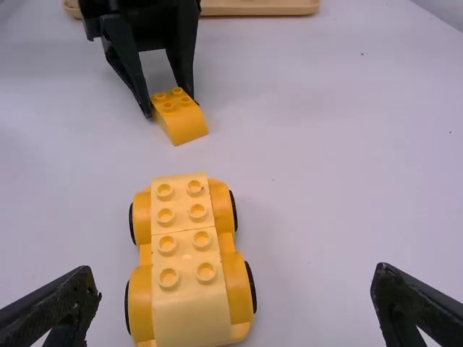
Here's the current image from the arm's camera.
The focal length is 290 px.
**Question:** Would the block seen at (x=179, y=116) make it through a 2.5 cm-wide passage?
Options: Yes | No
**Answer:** No

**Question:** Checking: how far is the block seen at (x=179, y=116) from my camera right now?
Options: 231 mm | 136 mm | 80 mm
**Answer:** 231 mm

